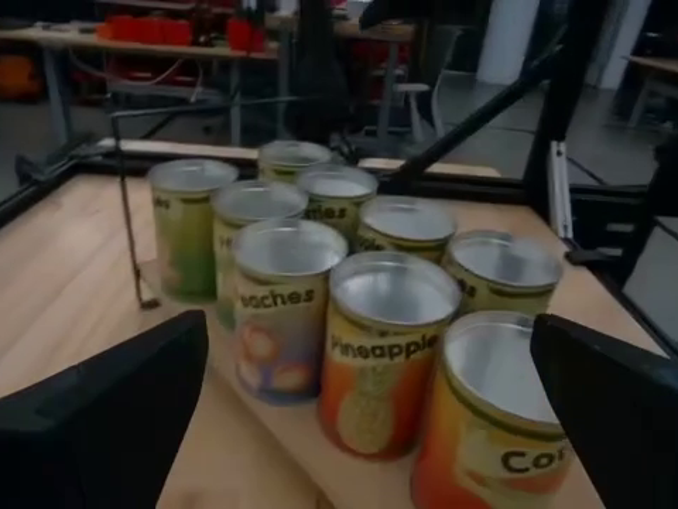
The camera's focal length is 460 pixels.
Point <322, 480> or point <623, 226>, which one's closer? Answer in a sentence.
Comparing point <623, 226> and point <322, 480>, the smaller distance from the camera belongs to point <322, 480>.

Say the depth of point <671, 53>. Answer in centimeters. Tell me briefly.
The camera's distance to point <671, 53> comes out to 485.2 cm.

I want to know how far point <640, 447> is from the camera. Answer in centimeters. Tell me briefly.
The z-distance from the camera to point <640, 447> is 7.6 cm.

Which one's further back, point <184, 84> or point <188, 217>? Answer in a sentence.
Between point <188, 217> and point <184, 84>, the one that lies farther from the camera is point <184, 84>.

